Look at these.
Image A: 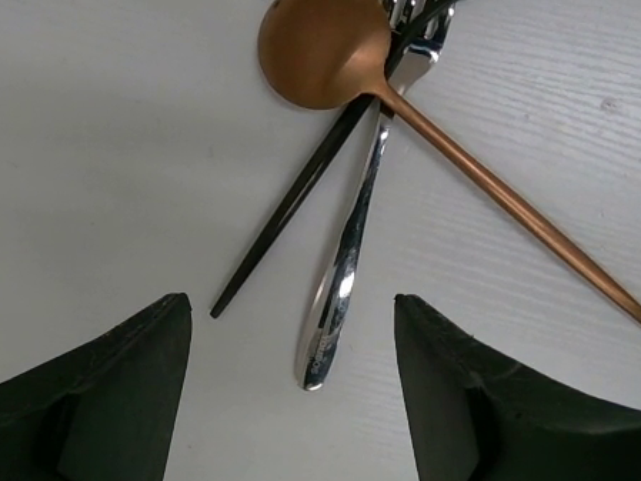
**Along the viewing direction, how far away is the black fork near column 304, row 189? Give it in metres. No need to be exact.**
0.22

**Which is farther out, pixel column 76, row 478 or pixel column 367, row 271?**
pixel column 367, row 271

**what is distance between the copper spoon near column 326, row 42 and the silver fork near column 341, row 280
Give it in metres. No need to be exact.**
0.09

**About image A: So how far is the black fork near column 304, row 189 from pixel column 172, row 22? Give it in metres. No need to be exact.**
0.08

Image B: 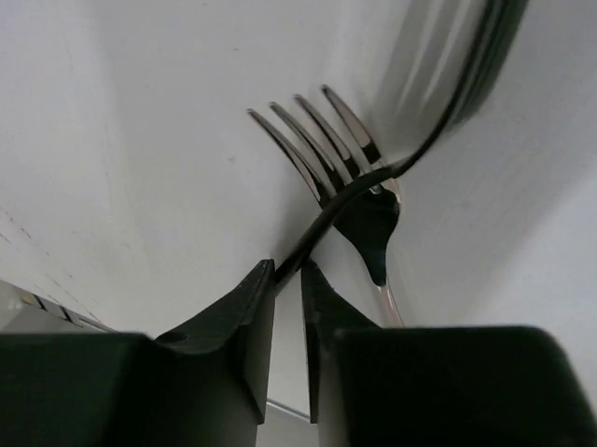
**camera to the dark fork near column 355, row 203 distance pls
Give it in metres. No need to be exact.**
0.12

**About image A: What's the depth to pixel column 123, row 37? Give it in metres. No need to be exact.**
0.22

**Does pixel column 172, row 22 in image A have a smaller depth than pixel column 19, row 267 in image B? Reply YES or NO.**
YES.

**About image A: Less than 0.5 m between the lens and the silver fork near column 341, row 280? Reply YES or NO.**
YES.

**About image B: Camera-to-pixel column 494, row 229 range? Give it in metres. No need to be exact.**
0.11

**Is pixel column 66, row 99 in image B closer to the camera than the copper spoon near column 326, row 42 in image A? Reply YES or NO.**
YES.

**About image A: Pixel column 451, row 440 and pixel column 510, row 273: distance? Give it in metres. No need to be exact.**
0.15

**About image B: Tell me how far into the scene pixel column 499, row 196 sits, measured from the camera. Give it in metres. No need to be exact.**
0.10

